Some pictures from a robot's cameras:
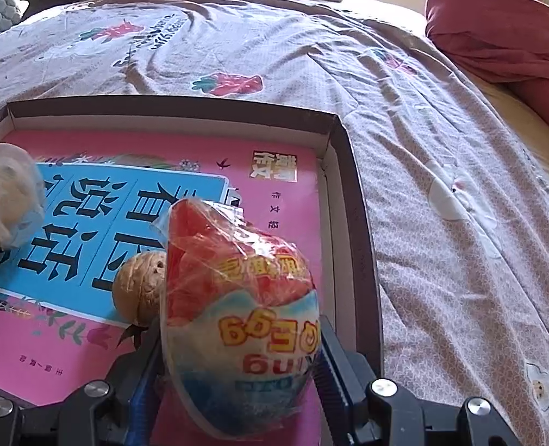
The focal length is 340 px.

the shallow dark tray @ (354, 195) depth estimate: 0.18 m.
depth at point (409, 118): 0.31 m.
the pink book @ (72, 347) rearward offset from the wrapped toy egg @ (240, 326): 0.04 m.
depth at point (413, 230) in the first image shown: 0.20 m.
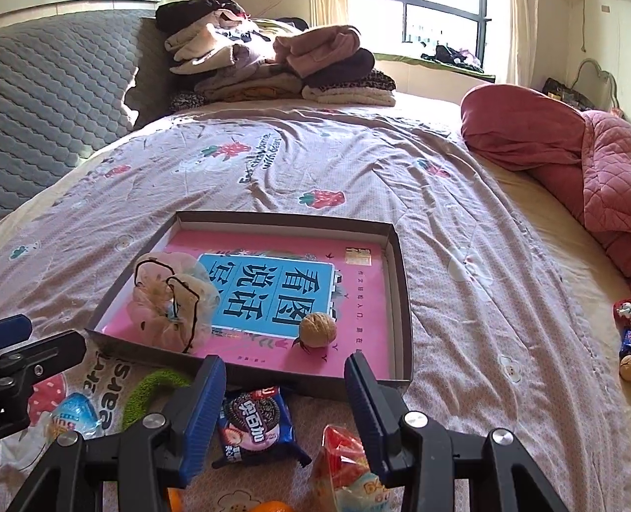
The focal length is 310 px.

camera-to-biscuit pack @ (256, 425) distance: 0.18 m.
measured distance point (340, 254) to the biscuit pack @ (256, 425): 0.23 m.
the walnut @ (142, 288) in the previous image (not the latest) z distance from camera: 0.12 m.
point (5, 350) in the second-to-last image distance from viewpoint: 0.11 m.
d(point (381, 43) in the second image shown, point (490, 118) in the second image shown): 2.60 m.
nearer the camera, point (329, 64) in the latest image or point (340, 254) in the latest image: Point (340, 254) in the latest image.
